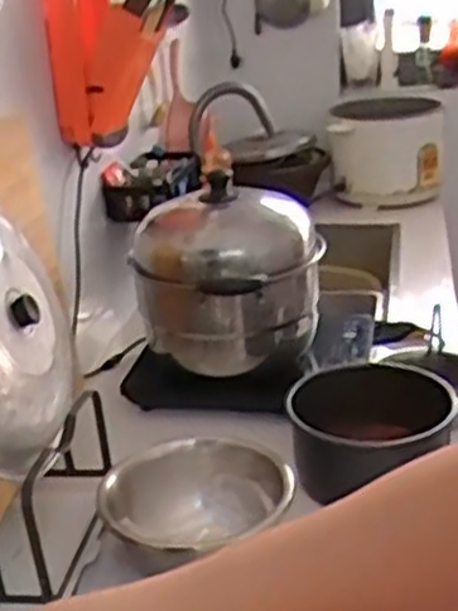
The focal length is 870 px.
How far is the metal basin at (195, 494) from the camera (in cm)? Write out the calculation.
Opposite edges: (96, 494), (293, 494)
Physical span ≈ 22.3 cm
Apparent span = 293 - 96 = 197 px
Depth = focal length * physical span / apparent span = 870 * 22.3 / 197 = 98.5 cm
